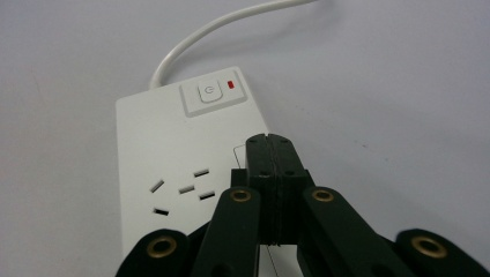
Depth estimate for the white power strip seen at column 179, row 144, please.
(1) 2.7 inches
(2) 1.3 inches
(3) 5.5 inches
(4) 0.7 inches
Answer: 3
